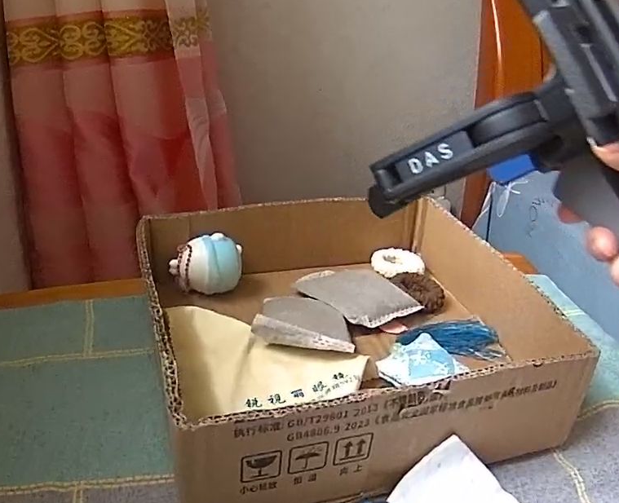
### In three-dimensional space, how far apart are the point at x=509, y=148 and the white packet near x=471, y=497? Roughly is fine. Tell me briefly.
approx 19 centimetres

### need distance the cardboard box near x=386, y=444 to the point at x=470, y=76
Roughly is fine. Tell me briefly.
Straight line: 125 centimetres.

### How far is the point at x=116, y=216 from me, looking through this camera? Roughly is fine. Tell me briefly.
The depth is 85 centimetres.

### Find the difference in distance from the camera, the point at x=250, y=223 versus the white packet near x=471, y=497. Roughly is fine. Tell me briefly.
I'd say 18 centimetres.

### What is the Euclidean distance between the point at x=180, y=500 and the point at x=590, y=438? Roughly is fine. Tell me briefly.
Looks like 28 centimetres.

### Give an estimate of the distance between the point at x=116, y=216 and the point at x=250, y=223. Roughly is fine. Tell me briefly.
Estimated: 42 centimetres.

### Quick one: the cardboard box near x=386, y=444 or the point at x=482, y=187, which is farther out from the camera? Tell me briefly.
The point at x=482, y=187, by depth.

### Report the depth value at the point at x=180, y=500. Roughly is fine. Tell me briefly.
28 centimetres, roughly.

